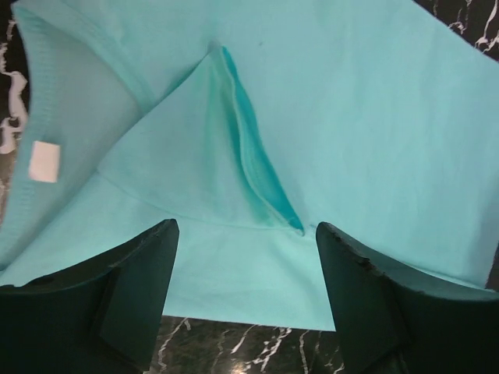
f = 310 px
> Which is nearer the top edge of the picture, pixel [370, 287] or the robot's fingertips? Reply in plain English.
The robot's fingertips are closer to the top edge than pixel [370, 287].
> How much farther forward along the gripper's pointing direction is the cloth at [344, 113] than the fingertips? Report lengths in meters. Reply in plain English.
Approximately 0.165 m.
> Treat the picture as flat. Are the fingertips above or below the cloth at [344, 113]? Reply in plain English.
The fingertips appear below the cloth at [344, 113] in the picture.
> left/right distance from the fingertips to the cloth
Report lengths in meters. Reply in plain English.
About 0.091 m right.
